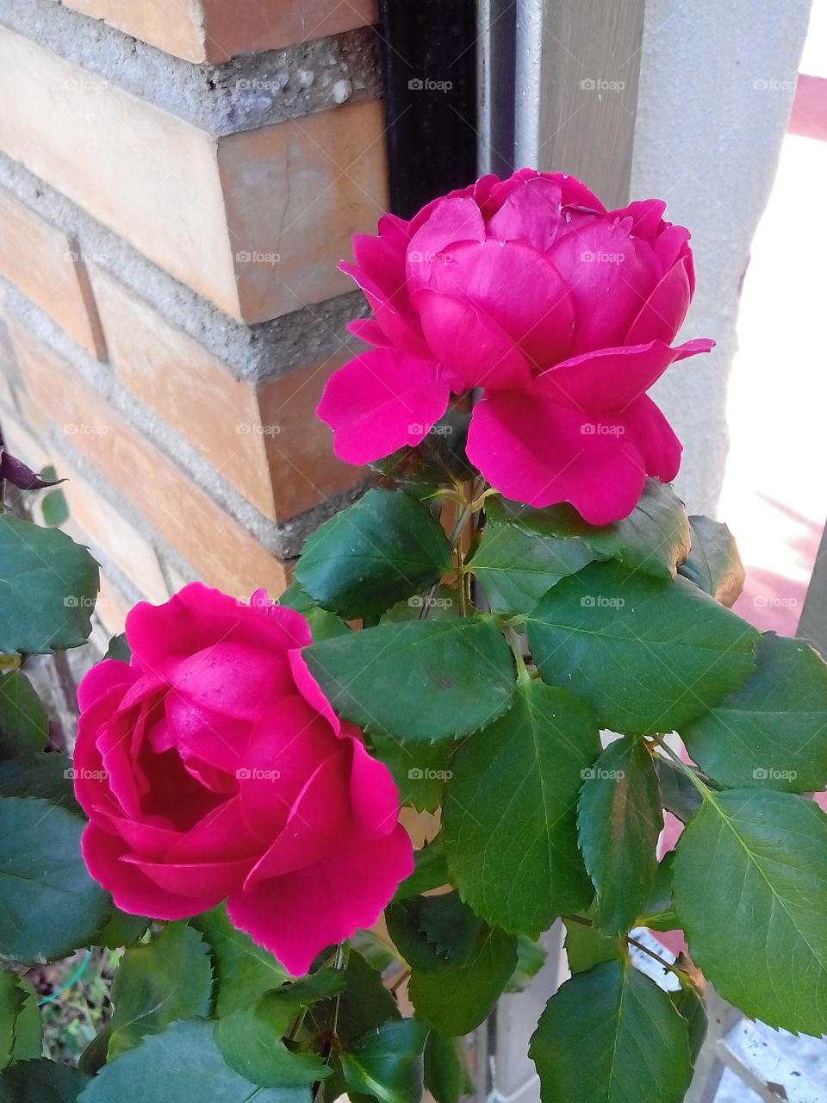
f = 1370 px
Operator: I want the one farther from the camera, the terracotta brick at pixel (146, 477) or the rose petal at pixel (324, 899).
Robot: terracotta brick
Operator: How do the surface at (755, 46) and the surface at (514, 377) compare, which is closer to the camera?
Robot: surface at (514, 377)
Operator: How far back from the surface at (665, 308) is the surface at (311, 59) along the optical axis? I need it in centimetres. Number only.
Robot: 12.7
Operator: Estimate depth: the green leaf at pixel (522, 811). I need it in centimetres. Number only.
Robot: 32.4
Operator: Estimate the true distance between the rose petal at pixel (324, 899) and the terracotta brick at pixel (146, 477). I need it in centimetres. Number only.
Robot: 33.3
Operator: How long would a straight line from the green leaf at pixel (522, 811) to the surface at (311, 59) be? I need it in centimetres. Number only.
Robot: 24.1
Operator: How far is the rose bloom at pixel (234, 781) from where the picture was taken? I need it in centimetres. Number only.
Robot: 29.1
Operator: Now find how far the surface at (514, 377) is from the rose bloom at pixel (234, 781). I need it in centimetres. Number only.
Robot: 10.6
